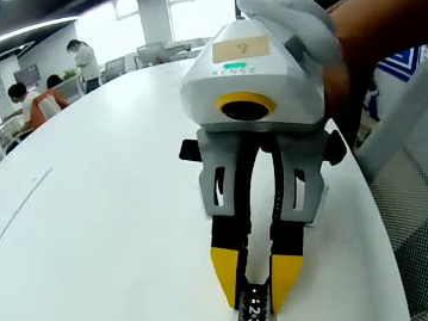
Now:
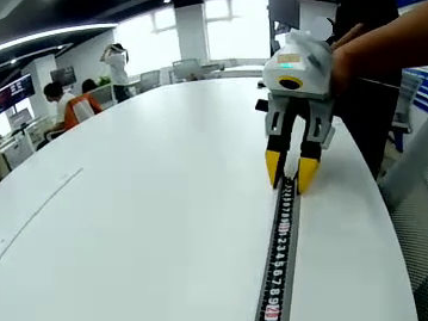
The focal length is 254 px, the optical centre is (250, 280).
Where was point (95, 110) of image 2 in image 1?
[62, 105]
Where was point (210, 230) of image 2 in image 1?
[186, 218]
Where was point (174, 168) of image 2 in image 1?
[144, 157]
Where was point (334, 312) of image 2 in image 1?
[319, 291]
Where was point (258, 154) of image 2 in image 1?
hidden
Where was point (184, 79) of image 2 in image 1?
[149, 63]
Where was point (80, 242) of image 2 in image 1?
[57, 246]
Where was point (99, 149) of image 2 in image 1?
[67, 146]
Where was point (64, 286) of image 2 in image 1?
[47, 294]
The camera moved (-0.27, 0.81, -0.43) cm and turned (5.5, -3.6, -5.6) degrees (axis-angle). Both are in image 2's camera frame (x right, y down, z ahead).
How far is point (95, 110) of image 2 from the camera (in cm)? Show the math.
In image 1: (62, 105)
Lens distortion: too large to triangulate
Depth by eye ≈ 220.1 cm
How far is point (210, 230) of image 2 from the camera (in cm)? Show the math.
In image 1: (186, 218)
Lens distortion: small
Corrected for the turn = (186, 218) rotated by (-5.5, 3.6, 5.6) degrees = (209, 239)
Disparity in y = 239 - 230 = 9 px, too small to triangulate
Depth by eye ≈ 26.8 cm
